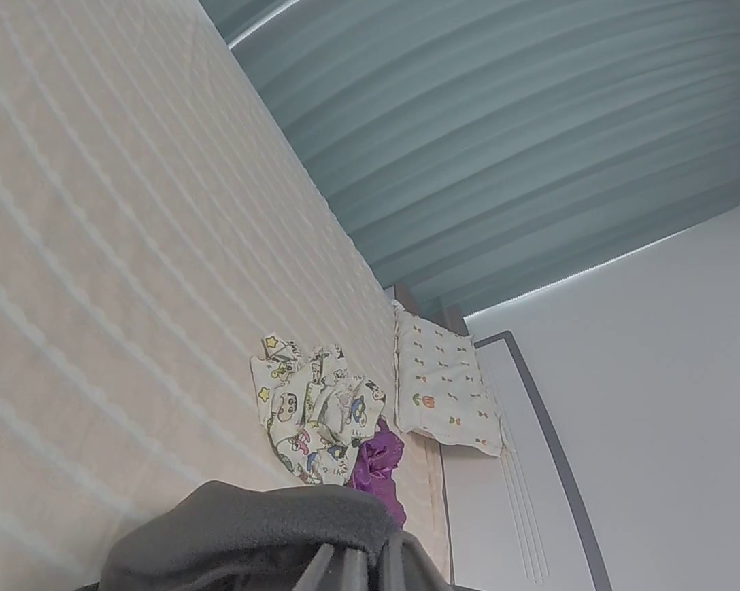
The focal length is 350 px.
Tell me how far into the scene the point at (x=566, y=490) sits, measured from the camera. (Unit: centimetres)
It's about 88.6 centimetres away.
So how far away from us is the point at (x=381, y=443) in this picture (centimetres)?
Estimated at 65.9 centimetres.
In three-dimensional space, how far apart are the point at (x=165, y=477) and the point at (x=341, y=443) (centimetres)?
29.4 centimetres
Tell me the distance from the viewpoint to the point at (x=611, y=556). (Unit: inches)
About 25.9 inches from the camera.
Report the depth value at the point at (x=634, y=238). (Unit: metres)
Roughly 1.687 metres.
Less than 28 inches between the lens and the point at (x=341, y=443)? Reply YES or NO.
YES
